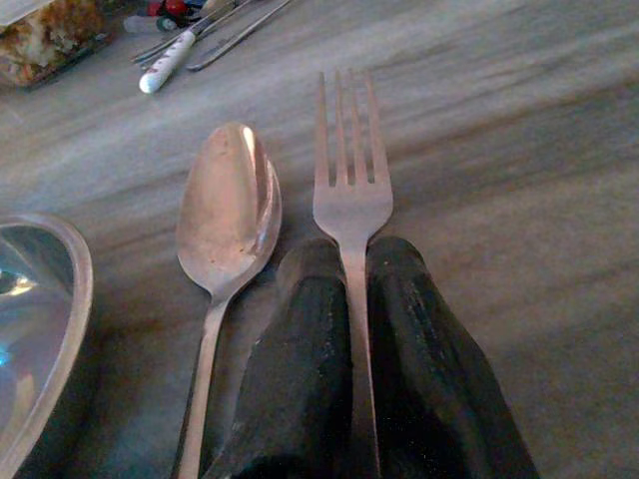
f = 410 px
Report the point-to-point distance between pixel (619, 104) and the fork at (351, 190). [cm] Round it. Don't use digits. nine centimetres
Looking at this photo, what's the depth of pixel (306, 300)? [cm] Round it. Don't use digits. seven centimetres
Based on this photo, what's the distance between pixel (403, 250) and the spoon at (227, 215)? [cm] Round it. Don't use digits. seven centimetres
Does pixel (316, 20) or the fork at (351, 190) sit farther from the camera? pixel (316, 20)
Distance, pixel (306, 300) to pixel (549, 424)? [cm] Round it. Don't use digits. six centimetres
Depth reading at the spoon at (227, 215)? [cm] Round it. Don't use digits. fourteen centimetres
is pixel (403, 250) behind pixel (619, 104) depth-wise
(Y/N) N
